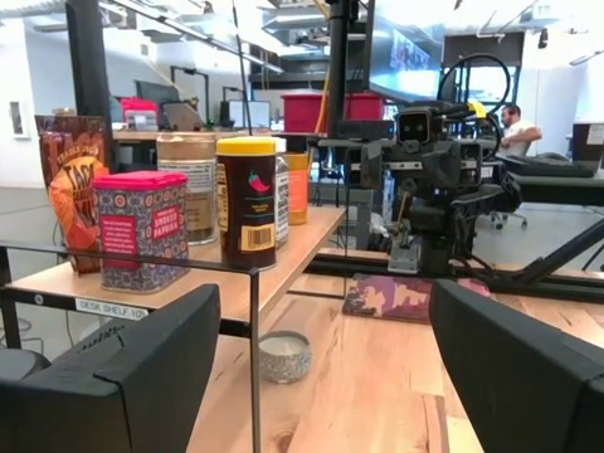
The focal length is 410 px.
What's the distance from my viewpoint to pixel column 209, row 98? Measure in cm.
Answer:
515.8 cm
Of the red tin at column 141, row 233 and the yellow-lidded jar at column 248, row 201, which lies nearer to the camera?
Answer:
The red tin
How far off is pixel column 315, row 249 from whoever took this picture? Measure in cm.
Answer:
42.3 cm
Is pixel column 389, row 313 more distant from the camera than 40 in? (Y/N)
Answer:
N
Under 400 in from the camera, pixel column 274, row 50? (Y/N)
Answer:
Y
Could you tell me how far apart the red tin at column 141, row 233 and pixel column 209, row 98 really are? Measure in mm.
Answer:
5253 mm
